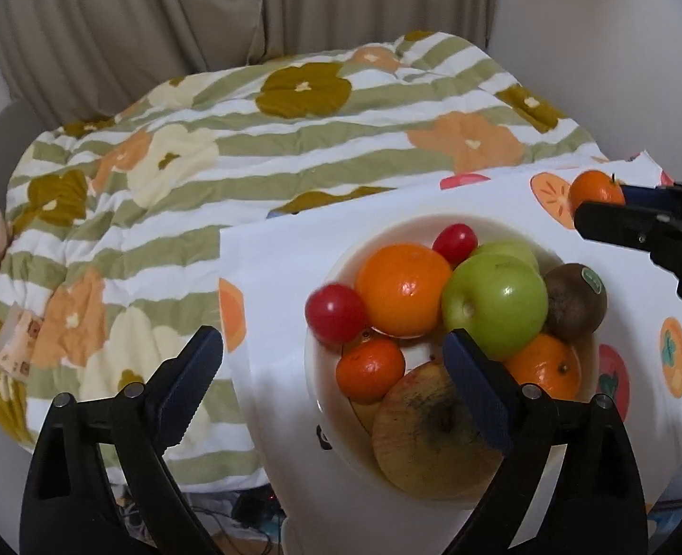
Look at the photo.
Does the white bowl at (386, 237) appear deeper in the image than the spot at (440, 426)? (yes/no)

yes

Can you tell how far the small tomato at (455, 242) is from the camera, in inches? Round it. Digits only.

7

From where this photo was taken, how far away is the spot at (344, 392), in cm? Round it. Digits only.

15

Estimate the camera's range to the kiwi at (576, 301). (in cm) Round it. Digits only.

12

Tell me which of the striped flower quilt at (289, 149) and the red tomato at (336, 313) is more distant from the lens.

striped flower quilt

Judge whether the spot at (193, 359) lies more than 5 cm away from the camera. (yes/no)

yes

